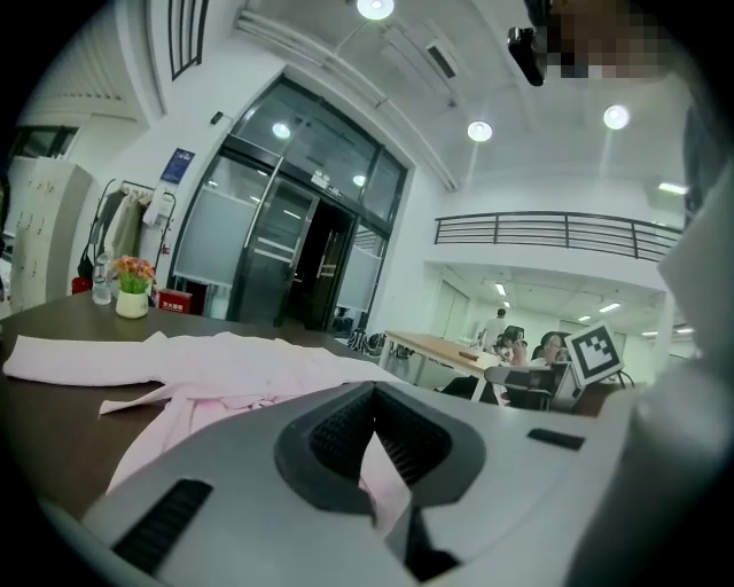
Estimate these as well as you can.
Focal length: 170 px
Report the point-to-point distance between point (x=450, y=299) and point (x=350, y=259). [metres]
about 4.21 m
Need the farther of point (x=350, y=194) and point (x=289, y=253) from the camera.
point (x=350, y=194)
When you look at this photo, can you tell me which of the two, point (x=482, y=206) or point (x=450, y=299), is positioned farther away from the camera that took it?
point (x=450, y=299)
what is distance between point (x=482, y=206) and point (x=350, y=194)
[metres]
about 3.17 m
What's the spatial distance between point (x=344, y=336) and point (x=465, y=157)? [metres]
about 5.18 m
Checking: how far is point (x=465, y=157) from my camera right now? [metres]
about 3.31 m
